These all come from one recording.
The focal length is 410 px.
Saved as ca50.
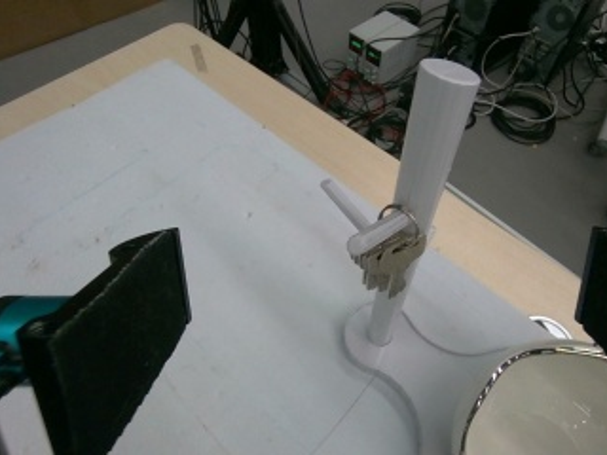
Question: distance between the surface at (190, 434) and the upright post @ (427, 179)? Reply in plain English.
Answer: Measured point to point, the surface at (190, 434) and the upright post @ (427, 179) are 26.5 centimeters apart.

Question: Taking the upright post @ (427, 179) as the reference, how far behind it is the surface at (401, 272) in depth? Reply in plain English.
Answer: The range offset of the surface at (401, 272) beyond the upright post @ (427, 179) is 5.0 centimeters.

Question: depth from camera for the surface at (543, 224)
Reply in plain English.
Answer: The surface at (543, 224) has a depth from the camera of 117.4 centimeters.

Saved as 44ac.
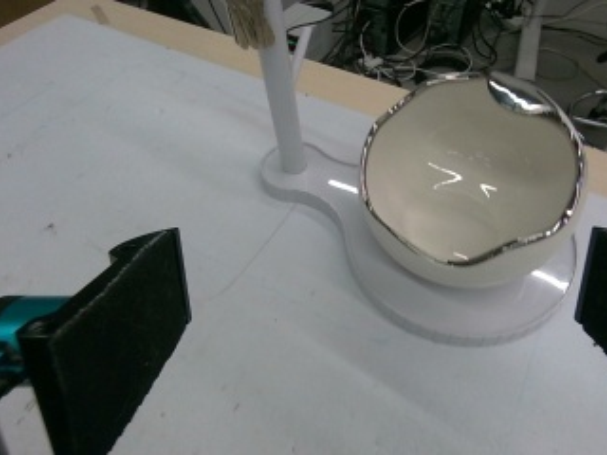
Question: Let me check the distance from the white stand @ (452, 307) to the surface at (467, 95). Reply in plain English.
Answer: The distance from the white stand @ (452, 307) to the surface at (467, 95) is 13.9 centimeters.

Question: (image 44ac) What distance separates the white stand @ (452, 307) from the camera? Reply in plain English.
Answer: The range from the camera to the white stand @ (452, 307) is 26.3 centimeters.

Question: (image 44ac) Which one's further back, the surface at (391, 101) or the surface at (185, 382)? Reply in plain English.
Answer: Between the surface at (391, 101) and the surface at (185, 382), the object deeper in the scene is the surface at (391, 101).

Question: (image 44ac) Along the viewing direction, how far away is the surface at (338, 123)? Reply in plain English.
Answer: Looking through the camera, the surface at (338, 123) is about 39.5 centimeters away.

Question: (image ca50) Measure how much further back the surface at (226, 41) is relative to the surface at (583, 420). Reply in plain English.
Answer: The depth gap between the surface at (583, 420) and the farther surface at (226, 41) is 109.7 centimeters.

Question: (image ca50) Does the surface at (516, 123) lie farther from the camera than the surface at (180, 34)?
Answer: Yep

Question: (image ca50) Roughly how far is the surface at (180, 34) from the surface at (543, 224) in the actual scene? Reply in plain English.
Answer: The segment joining the surface at (180, 34) and the surface at (543, 224) has a length of 108.8 centimeters.

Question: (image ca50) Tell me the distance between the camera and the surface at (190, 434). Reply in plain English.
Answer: The surface at (190, 434) appears at a camera distance of 31.0 centimeters.

